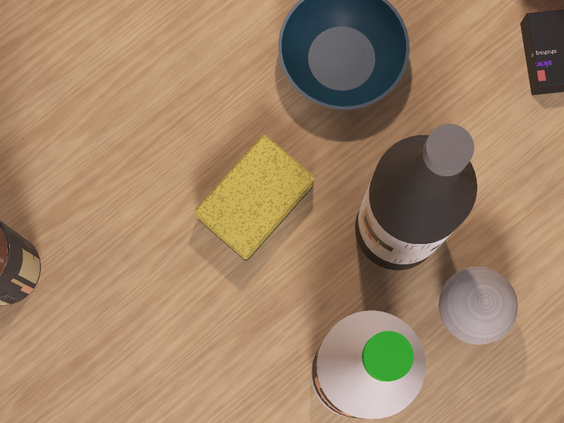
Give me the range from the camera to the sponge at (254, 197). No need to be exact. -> The sponge at (254, 197) sits about 37 inches away.
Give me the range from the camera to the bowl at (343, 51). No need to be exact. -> The bowl at (343, 51) sits about 39 inches away.
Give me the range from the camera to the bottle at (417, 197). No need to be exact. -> The bottle at (417, 197) sits about 29 inches away.
